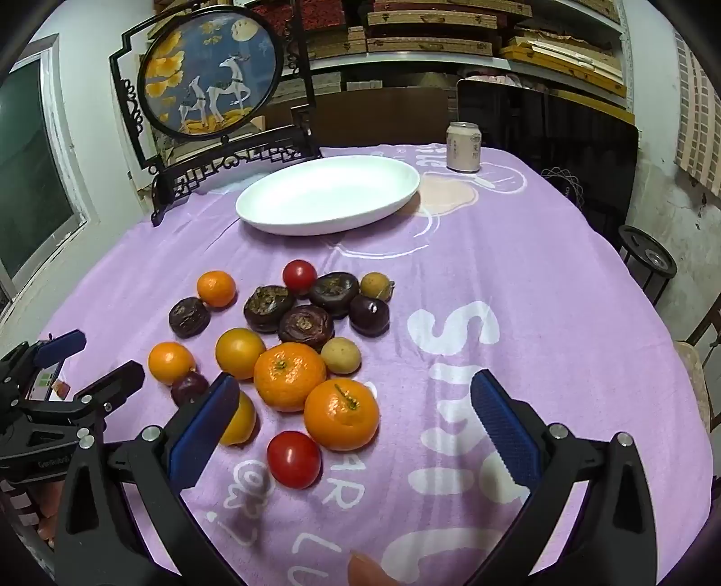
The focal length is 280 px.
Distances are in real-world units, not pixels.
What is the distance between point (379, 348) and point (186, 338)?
6.78 inches

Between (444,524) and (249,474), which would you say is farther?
(249,474)

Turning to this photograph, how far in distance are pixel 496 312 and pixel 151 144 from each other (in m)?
1.733

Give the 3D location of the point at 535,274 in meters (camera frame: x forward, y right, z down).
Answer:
(0.223, 0.169, -0.019)

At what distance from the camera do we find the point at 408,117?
3.221 feet

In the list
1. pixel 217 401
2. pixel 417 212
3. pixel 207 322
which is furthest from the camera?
pixel 417 212

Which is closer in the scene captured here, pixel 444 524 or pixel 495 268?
pixel 444 524

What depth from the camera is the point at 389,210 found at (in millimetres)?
291

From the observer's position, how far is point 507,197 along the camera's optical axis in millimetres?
345

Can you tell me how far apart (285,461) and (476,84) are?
3.931ft

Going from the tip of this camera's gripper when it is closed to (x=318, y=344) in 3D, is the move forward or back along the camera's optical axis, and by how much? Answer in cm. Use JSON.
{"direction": "forward", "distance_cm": 5.8}

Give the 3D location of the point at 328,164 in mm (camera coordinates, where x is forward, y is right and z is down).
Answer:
(448, -50, -229)

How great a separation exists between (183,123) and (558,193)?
0.707 m

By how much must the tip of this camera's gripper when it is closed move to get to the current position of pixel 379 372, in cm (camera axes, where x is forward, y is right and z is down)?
(4.9, 1.4, 1.5)

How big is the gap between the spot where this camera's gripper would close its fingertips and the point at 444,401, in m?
0.066

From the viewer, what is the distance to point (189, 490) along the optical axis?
118 millimetres

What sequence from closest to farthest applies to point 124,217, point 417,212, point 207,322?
point 207,322 < point 417,212 < point 124,217

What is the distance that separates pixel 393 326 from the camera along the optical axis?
8.15 inches

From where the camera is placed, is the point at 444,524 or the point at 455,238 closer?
the point at 444,524

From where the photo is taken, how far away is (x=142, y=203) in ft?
3.630

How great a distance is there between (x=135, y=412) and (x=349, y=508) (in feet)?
0.603

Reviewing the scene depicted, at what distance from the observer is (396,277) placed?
247 mm

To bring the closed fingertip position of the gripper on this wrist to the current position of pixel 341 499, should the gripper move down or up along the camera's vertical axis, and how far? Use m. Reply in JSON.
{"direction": "down", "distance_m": 0.073}

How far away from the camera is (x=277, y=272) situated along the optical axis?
272 mm

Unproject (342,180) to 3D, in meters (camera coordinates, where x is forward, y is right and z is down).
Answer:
(0.427, -0.023, -0.187)

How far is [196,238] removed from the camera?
35.6 centimetres

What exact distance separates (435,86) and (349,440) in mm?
1286
